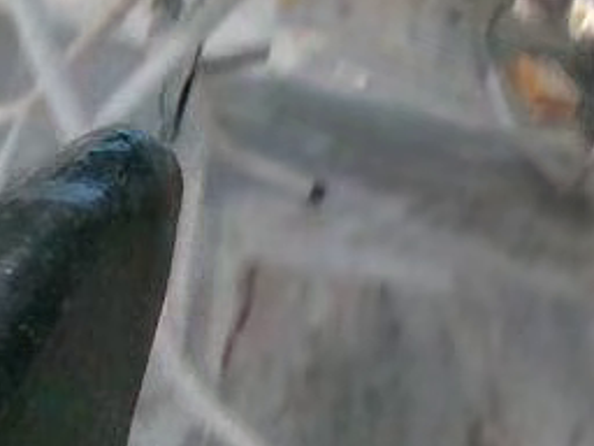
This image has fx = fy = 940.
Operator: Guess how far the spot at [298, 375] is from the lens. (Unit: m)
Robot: 1.153 m
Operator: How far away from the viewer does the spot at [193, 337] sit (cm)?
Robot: 115.3 cm
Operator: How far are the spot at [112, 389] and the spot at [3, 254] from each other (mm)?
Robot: 19 mm
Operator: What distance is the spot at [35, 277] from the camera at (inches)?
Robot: 2.8 in
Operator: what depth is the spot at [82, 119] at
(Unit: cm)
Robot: 80.0 cm
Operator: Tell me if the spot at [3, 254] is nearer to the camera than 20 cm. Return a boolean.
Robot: true
